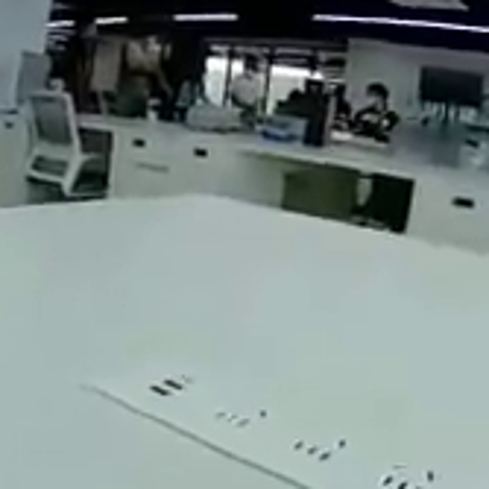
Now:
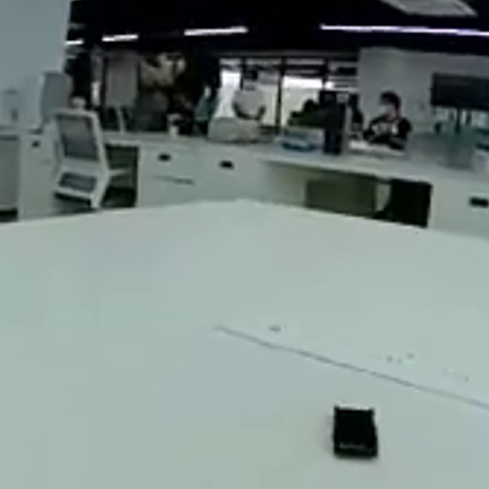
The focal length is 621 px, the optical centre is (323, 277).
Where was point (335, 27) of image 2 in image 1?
[325, 17]
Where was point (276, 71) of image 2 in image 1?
[265, 59]
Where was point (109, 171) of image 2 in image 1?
[82, 155]
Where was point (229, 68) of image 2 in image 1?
[217, 54]
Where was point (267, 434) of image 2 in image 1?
out of view
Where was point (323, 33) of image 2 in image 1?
[313, 23]
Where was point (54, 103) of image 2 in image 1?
[30, 85]
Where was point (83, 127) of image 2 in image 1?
[58, 109]
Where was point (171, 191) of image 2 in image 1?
[143, 179]
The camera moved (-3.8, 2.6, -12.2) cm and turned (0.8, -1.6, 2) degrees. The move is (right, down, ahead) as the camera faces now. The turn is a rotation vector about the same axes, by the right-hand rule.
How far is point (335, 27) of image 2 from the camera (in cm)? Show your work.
Same point in image 1: (325, 17)
Lens distortion: too large to triangulate
Depth ~ 477.5 cm
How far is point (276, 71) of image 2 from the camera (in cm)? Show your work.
Same point in image 1: (265, 59)
Lens distortion: too large to triangulate
Depth ~ 489.5 cm
